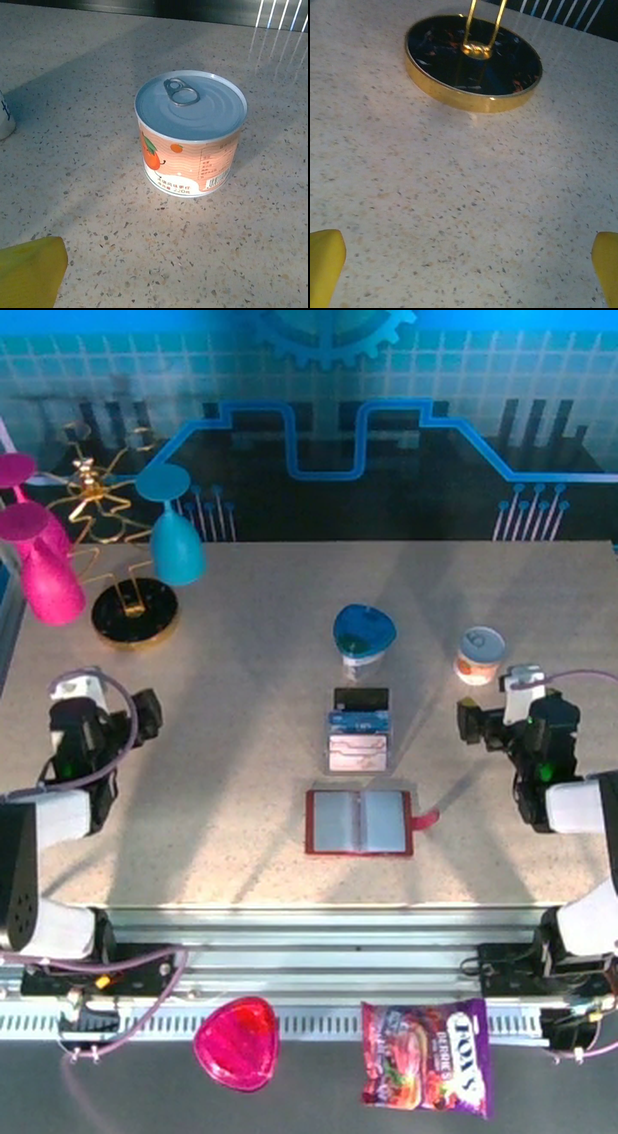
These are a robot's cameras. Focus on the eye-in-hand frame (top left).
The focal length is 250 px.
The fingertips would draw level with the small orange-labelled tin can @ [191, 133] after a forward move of 3 in.
